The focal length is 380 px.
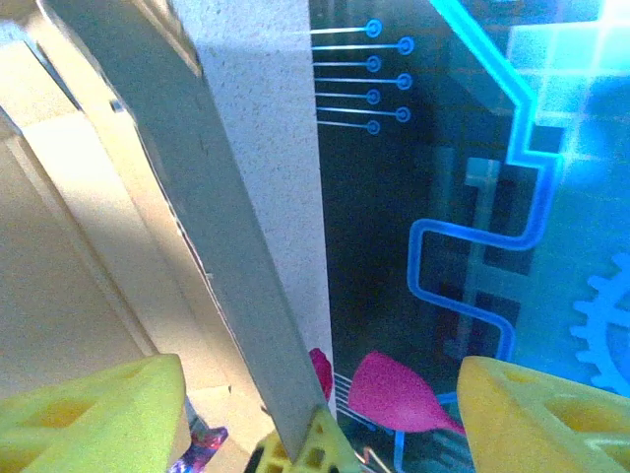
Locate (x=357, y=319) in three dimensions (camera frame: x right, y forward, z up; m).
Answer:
(0.074, 0.659, -0.144)

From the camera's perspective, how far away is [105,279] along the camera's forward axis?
1.037 ft

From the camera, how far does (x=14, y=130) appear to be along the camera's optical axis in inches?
10.12

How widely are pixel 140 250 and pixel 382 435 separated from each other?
0.675m

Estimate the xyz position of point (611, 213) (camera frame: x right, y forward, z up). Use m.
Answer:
(0.290, 0.370, 0.022)

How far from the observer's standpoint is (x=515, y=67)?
36.2cm

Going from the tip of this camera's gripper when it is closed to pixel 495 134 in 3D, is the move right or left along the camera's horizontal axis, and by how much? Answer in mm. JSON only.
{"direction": "right", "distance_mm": 188}

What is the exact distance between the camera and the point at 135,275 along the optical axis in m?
0.317

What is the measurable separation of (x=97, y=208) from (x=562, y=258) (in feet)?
1.499

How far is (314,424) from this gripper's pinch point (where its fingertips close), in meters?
0.134

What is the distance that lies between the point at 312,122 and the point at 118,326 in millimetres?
339

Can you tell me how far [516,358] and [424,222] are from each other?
221mm

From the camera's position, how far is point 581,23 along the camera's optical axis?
12.65 inches

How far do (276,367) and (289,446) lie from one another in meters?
0.043

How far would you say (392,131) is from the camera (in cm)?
46.6

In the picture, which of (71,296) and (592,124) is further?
(592,124)

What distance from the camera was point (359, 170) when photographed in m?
0.518

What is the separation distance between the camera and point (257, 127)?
436 millimetres

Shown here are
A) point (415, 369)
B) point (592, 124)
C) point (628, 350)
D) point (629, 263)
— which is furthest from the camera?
point (415, 369)

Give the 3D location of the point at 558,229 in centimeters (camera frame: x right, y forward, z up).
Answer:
(26.0, 40.5, 0.7)

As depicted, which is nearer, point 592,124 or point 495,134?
point 592,124

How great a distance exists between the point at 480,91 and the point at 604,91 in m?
0.104

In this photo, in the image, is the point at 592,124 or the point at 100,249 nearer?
the point at 100,249

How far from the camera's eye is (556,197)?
39.2cm

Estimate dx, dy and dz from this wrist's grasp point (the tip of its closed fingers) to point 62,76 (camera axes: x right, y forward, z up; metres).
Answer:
(-0.161, 0.146, 0.135)

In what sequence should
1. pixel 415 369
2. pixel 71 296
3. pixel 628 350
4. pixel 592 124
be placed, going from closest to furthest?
pixel 71 296 → pixel 592 124 → pixel 628 350 → pixel 415 369

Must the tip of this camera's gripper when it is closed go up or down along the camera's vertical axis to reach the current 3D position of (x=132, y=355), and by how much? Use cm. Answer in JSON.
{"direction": "down", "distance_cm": 7.3}
